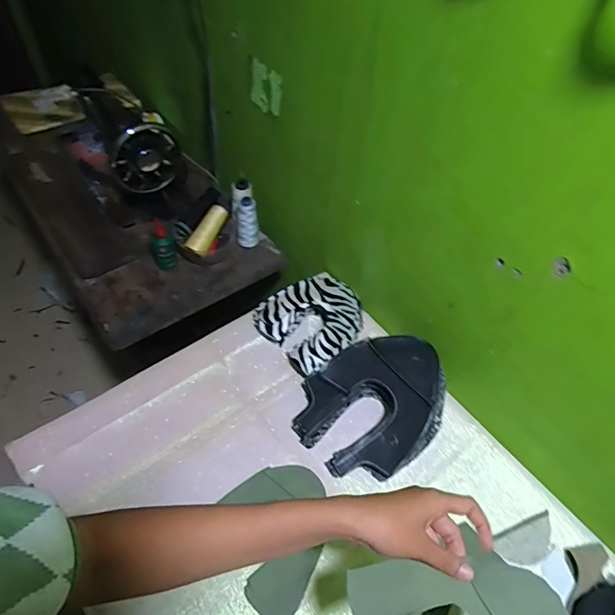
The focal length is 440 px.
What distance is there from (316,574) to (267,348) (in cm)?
36.2

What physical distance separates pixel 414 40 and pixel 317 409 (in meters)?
0.530

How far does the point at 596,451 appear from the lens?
58.6 centimetres

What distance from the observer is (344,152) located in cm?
74.9

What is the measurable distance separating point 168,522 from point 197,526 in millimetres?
25

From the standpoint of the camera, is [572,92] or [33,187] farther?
[33,187]

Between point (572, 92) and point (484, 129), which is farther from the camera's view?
point (484, 129)

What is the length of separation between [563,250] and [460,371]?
0.968 feet

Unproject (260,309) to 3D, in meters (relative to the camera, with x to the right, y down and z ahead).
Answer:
(-0.086, 0.004, 0.808)

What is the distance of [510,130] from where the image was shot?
487 mm

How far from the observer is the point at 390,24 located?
0.552m

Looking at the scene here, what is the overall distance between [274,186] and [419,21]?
497mm

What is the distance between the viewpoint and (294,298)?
0.801m

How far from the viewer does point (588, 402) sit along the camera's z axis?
21.58 inches

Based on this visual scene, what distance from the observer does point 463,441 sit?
720 mm

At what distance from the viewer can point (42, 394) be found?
161.4 centimetres

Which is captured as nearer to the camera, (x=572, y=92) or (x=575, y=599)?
(x=572, y=92)

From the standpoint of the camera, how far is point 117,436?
68.8cm

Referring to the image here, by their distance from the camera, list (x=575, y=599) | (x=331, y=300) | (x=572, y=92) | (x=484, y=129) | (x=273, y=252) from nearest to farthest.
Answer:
(x=572, y=92)
(x=484, y=129)
(x=575, y=599)
(x=331, y=300)
(x=273, y=252)

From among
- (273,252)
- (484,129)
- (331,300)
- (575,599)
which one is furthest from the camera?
(273,252)

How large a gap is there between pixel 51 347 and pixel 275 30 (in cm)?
142.0

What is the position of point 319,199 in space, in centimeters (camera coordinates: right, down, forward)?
(2.4, -21.3, 87.4)

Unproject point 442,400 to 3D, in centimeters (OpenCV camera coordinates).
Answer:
(22.6, 15.6, 74.6)
